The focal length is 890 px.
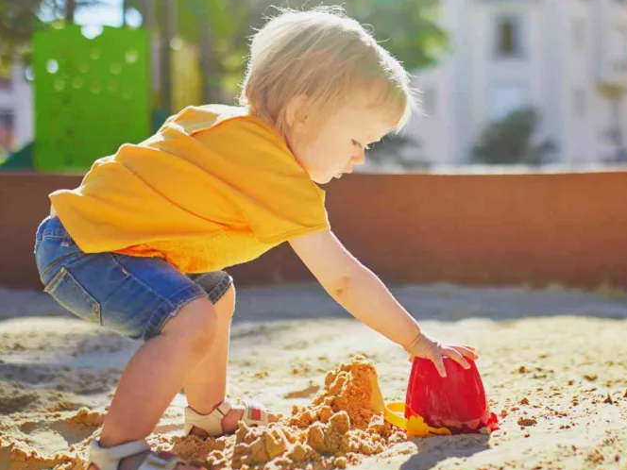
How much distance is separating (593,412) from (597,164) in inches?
855

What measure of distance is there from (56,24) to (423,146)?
1433cm

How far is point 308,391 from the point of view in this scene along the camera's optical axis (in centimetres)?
252

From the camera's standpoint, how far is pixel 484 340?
121 inches

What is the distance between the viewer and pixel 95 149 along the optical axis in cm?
599

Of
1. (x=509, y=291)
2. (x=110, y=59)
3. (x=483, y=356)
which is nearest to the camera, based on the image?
(x=483, y=356)

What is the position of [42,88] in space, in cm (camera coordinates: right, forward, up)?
(-180, 598, 98)

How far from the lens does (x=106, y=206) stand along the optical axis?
1.82 m

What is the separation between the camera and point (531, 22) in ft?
77.0

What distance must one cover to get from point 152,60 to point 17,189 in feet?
7.93

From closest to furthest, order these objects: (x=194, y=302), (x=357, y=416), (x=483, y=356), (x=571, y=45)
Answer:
(x=194, y=302)
(x=357, y=416)
(x=483, y=356)
(x=571, y=45)

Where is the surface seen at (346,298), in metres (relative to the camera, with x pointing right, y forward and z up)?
(0.07, 1.86, -0.13)

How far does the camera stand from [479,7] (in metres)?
23.2

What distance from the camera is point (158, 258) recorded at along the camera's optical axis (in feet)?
6.06

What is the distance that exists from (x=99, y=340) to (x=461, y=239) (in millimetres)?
2044

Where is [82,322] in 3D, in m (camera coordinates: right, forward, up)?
(-0.89, 3.44, -0.34)

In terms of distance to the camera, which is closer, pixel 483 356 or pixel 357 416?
pixel 357 416

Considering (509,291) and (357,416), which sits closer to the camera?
(357,416)

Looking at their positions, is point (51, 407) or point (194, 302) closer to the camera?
point (194, 302)

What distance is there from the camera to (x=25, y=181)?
434 centimetres

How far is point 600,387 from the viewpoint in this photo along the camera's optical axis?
2.31 m

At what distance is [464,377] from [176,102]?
5983 millimetres

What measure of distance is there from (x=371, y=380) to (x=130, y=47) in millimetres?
4363
